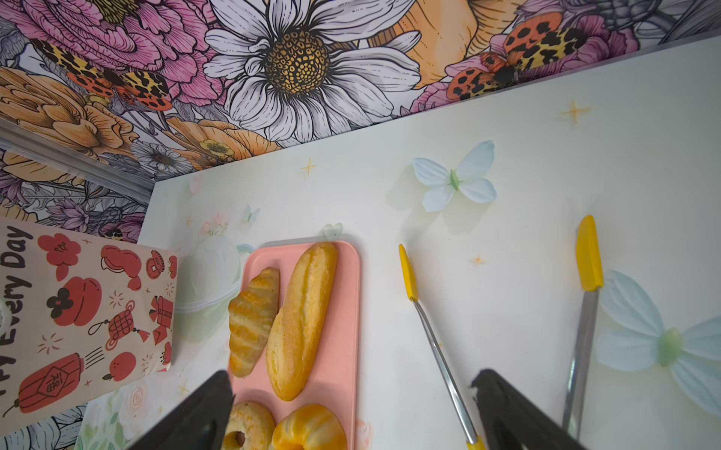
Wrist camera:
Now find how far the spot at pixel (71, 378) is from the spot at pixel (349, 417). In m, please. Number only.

0.37

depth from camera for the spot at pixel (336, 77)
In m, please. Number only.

0.36

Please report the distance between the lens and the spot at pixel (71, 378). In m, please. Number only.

0.33

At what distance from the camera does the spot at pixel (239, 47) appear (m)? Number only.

0.32

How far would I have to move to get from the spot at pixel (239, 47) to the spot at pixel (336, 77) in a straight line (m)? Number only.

0.13

